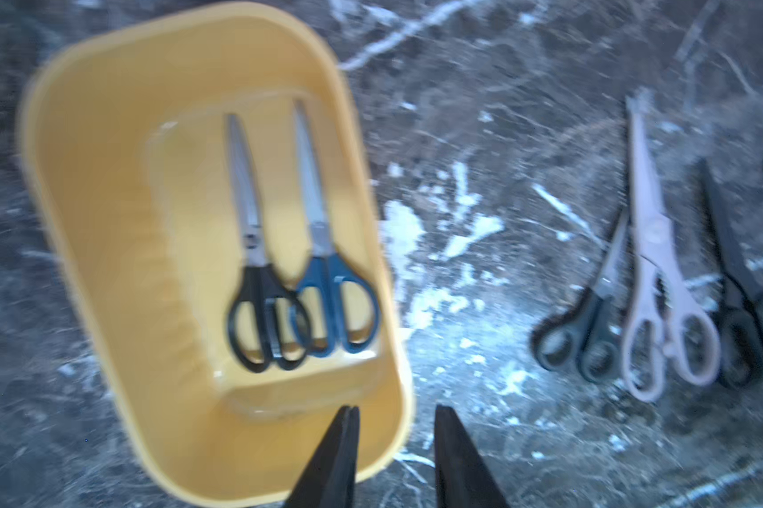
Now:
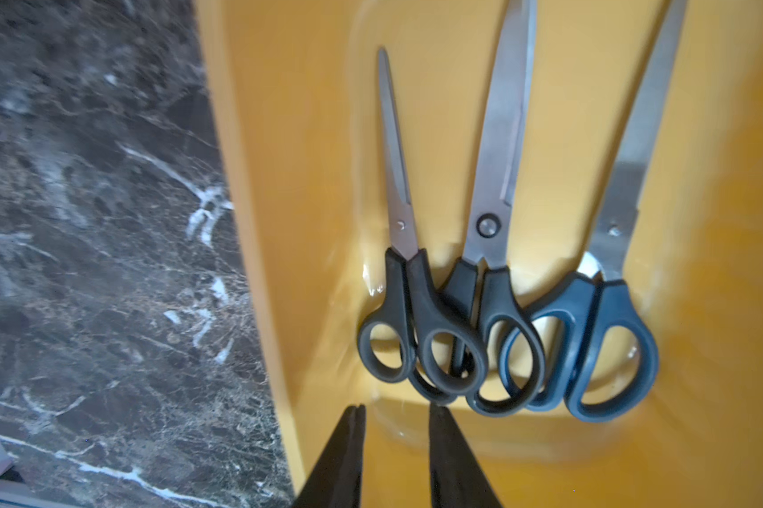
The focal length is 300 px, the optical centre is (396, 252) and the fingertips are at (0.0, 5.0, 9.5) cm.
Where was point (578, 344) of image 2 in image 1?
[326, 301]
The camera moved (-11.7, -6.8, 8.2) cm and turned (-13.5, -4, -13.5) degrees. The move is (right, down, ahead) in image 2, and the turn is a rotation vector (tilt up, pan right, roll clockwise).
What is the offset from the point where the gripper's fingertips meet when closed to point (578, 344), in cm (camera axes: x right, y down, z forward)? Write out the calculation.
In image 1: (326, 301)
Lens distortion: small
Without the rotation = (326, 301) rotated by (13.5, 4, 13.5) degrees = (347, 215)
Disparity in x = 347 - 578 = -231 px
Pixels from centre = 347 - 396 = -49 px
Depth = (focal length * move right - pixels from centre * move ahead) / disparity = (300 * (-11.7) - (-49) * 8.2) / (-231) = (-3510 - (-401.8)) / (-231) = -3108.2 / (-231) = 13.5 cm
Right of the camera ~ 8.2 cm
Down from the camera ~ 3.9 cm
Offset = (right, down, depth) - fingertips = (8.2, 3.9, 13.5) - (0.0, 5.0, 9.5) = (8.2, -1.1, 4.0) cm
Between the fingers? no
